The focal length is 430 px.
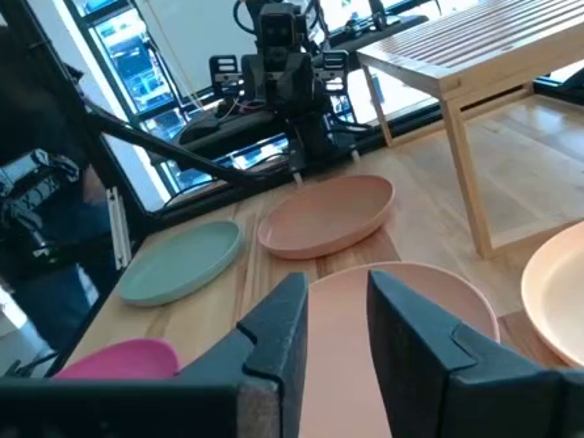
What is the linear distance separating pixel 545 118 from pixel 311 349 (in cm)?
48.1

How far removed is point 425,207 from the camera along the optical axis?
50.3 centimetres

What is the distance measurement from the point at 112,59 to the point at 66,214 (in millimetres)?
2947

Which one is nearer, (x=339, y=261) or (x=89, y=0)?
(x=339, y=261)

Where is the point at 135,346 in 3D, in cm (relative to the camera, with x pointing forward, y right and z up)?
(43.5, -16.0, -13.1)

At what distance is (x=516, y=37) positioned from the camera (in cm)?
33.5

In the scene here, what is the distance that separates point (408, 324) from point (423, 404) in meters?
0.013

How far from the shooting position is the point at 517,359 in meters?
0.063

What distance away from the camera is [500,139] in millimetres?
587

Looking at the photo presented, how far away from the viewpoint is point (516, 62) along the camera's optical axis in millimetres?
307

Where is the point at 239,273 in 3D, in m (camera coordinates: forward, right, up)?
(0.534, -0.066, -0.068)

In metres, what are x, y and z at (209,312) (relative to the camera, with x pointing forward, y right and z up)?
(0.480, -0.093, -0.106)

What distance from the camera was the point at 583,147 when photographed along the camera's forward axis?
19.02 inches

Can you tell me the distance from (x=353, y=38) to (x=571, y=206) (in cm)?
82.7

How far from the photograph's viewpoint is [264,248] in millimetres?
571

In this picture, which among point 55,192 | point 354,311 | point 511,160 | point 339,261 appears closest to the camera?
point 354,311

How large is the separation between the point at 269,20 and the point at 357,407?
18.39 inches

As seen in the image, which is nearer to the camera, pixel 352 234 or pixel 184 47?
pixel 352 234

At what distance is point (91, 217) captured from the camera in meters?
0.852

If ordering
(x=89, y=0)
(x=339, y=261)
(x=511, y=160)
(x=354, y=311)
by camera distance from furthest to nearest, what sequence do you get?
(x=89, y=0), (x=511, y=160), (x=339, y=261), (x=354, y=311)

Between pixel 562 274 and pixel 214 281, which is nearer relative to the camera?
pixel 562 274

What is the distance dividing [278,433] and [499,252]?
0.373 m

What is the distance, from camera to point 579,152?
478mm
